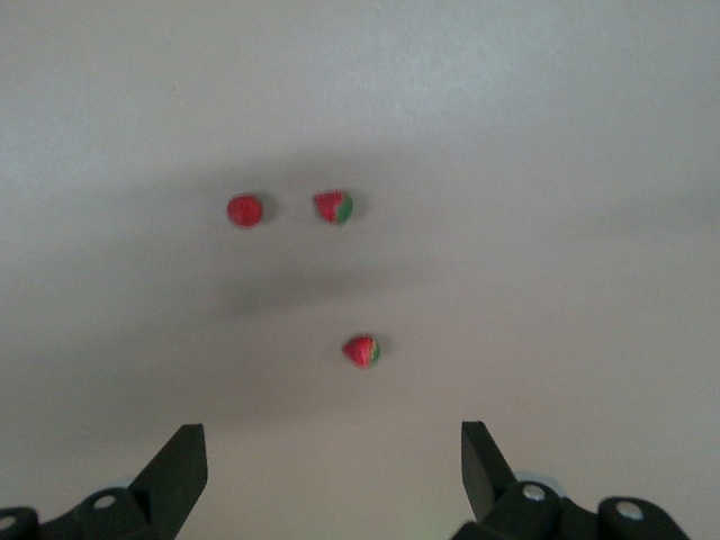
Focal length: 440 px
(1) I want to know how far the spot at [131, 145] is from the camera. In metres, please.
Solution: Looks like 0.401 metres.
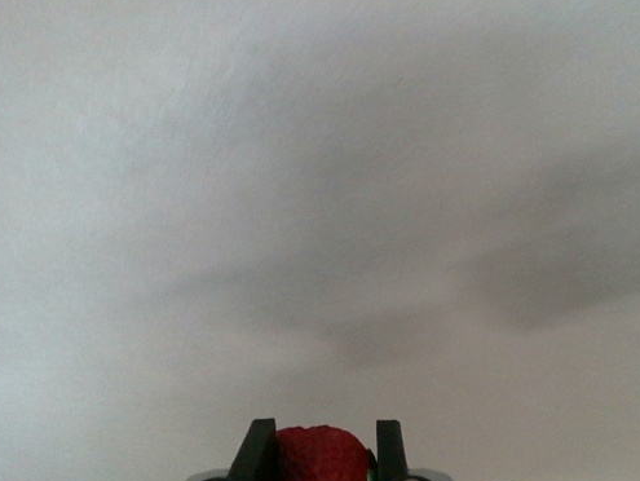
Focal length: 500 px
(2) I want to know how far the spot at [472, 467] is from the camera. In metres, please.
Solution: Looks like 0.261 metres.
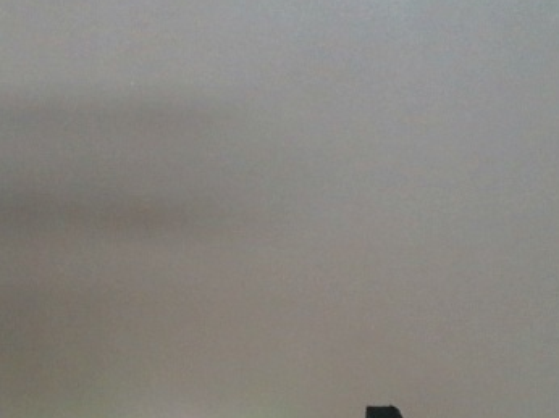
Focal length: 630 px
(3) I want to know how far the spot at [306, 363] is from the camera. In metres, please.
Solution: Looks like 0.743 metres.
